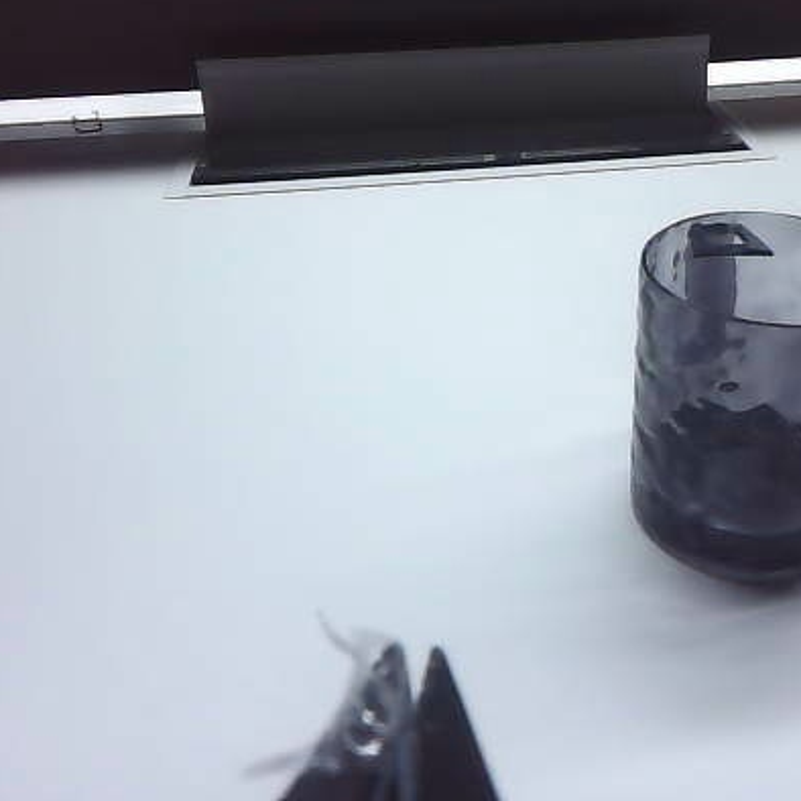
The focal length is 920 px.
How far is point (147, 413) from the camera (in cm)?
37.9
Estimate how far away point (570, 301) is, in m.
0.453
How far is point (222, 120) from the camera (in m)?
0.643
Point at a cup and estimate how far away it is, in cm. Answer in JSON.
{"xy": [765, 405], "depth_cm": 26.6}
